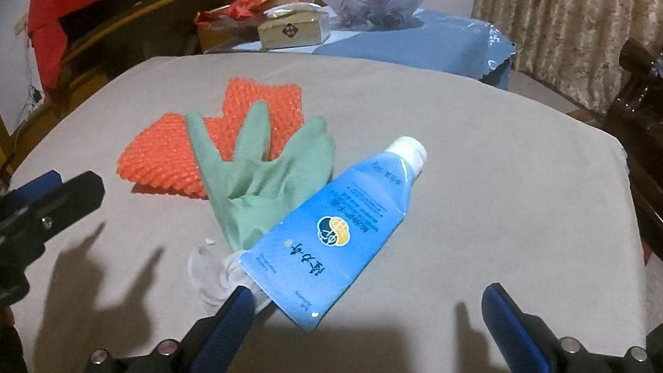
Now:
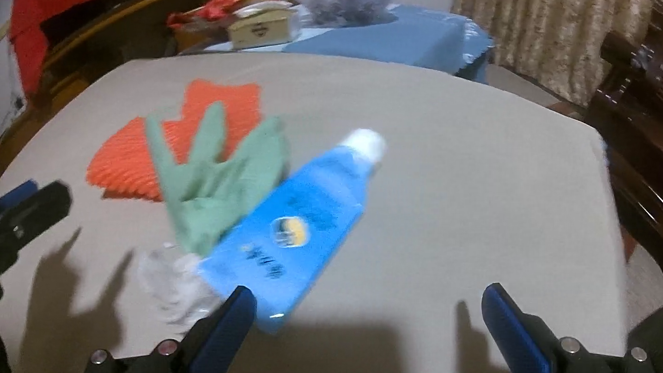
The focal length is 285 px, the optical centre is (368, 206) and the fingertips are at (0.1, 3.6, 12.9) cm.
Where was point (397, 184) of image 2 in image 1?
[435, 191]
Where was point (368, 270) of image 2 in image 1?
[407, 271]
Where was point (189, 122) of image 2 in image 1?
[231, 120]
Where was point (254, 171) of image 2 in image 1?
[303, 170]
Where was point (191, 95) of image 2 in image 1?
[231, 93]
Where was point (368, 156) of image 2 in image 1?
[412, 163]
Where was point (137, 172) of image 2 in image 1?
[173, 168]
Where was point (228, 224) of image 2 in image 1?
[276, 222]
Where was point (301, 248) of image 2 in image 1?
[343, 247]
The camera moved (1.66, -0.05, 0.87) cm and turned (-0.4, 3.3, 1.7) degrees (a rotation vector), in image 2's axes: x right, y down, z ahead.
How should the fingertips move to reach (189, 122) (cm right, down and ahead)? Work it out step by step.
In image 1: (231, 120)
Lens distortion: too large to triangulate
Depth ≈ 18.1 cm
Right of the camera ≈ -13.8 cm
Down from the camera ≈ -6.4 cm
Offset = (right, down, depth) − fingertips = (-13.8, -6.4, 18.1) − (0.1, 3.6, 12.9) = (-13.9, -10.0, 5.2) cm
Between the fingers? no
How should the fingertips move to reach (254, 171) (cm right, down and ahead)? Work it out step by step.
In image 1: (303, 170)
Lens distortion: too large to triangulate
Depth ≈ 16.1 cm
Right of the camera ≈ -6.8 cm
Down from the camera ≈ -2.1 cm
Offset = (right, down, depth) − fingertips = (-6.8, -2.1, 16.1) − (0.1, 3.6, 12.9) = (-6.9, -5.7, 3.2) cm
Between the fingers? no
